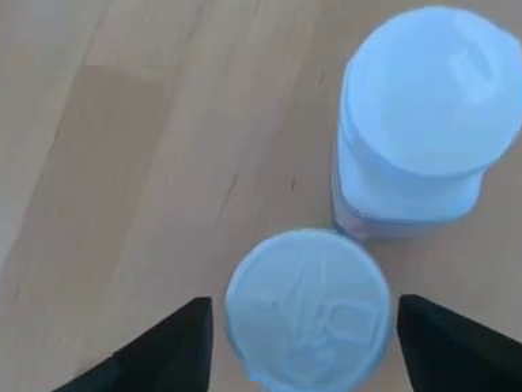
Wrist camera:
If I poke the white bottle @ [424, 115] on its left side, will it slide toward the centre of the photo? No.
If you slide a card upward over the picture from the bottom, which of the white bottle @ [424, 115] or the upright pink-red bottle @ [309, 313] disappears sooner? The upright pink-red bottle.
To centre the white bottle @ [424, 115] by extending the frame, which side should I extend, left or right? Right.
